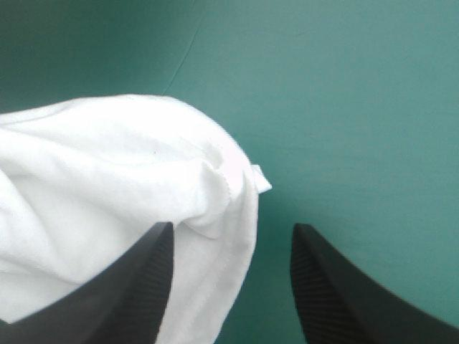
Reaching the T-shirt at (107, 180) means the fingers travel five centimetres left, two centimetres up and two centimetres forward.
